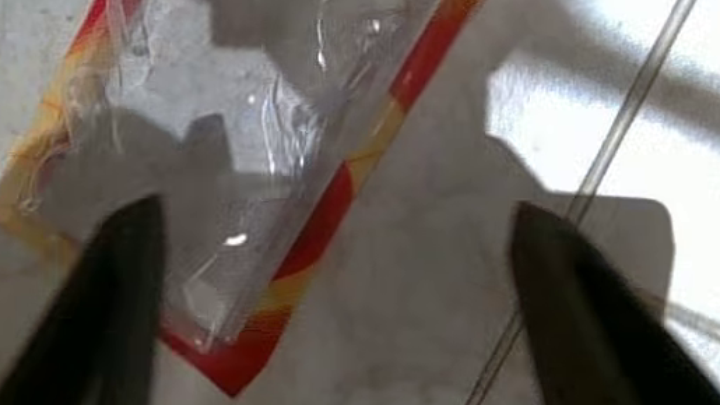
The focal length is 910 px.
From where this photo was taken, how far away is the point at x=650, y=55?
6.8 inches
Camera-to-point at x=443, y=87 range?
7.0 inches
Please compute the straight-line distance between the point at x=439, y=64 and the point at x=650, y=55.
1.5 inches
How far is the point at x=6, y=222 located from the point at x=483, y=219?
3.9 inches
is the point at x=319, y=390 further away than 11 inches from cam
nope
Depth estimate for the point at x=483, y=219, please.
7.1 inches
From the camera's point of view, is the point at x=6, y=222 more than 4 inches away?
yep
